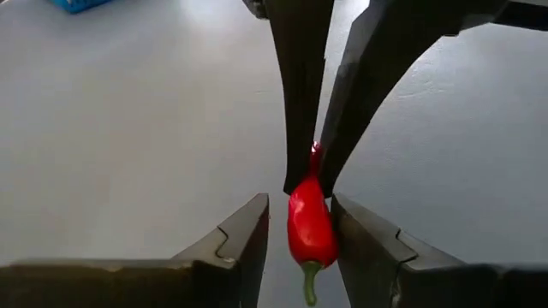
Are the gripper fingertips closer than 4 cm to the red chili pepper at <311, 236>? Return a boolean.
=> True
